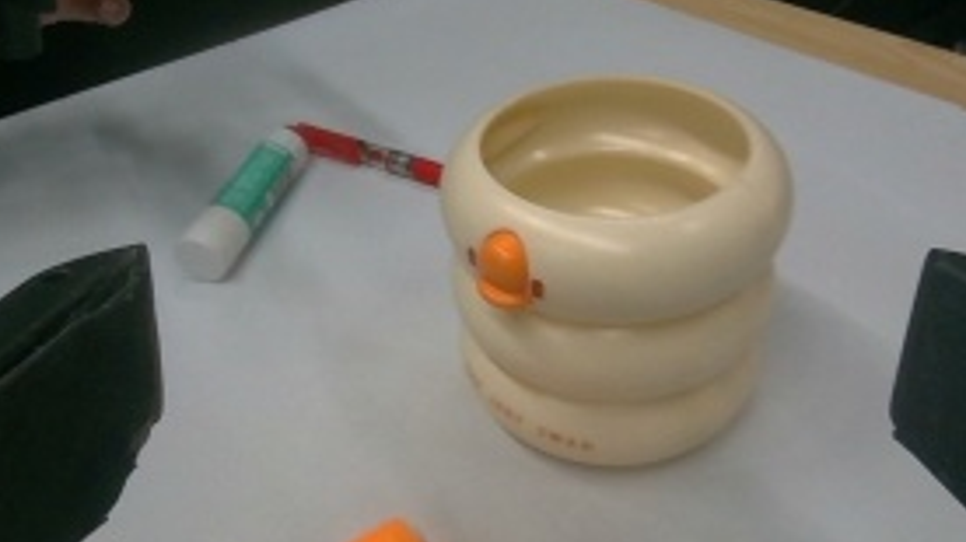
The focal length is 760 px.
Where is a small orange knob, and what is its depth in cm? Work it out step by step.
Location: (505, 288)
Endpoints: (505, 232), (505, 305)
Size in the image = 305 - 232 = 73 px
True size ≈ 2.0 cm
Depth = focal length · true size / size in the image = 760 · 2.0 / 73 = 20.8 cm
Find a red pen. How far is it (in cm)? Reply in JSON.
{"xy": [330, 145], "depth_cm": 41.8}
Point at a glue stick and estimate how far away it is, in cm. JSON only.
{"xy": [218, 236], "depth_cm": 33.9}
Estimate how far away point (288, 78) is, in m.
0.508
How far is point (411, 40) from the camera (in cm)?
53.3
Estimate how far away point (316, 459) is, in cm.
26.6
